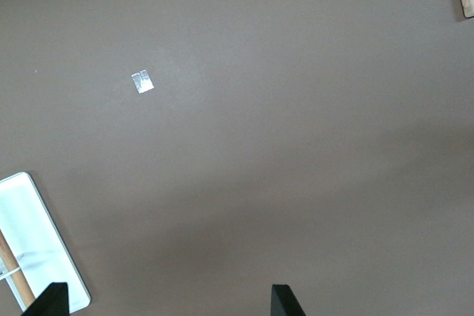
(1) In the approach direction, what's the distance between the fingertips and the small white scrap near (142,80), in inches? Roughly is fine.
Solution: 15 inches or so.
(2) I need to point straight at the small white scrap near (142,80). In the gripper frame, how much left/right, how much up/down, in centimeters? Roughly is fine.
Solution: The gripper should go 7 centimeters left and 15 centimeters up.
